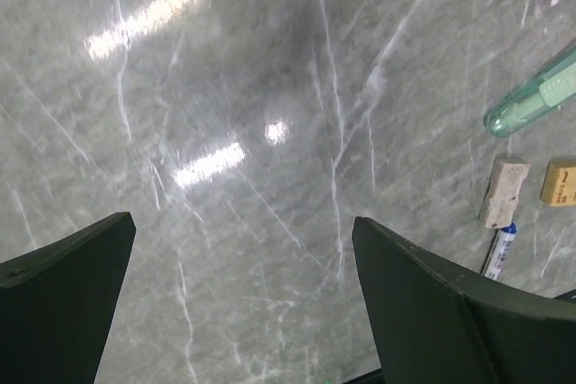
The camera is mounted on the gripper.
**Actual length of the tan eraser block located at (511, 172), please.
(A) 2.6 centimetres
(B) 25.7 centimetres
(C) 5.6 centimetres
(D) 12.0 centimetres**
C

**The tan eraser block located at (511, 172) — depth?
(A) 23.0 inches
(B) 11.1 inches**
B

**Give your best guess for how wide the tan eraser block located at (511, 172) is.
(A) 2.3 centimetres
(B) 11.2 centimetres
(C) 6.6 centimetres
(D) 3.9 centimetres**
A

